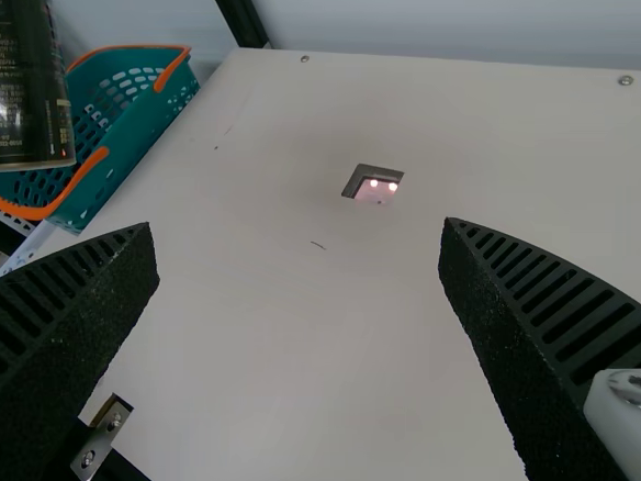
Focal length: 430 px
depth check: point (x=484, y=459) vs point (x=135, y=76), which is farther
point (x=135, y=76)

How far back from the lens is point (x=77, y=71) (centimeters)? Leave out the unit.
83.1

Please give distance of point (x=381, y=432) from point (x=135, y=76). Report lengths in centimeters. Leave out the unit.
83.0

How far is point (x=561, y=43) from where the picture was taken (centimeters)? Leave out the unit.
53.6

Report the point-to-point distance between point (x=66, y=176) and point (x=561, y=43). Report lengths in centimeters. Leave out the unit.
86.1

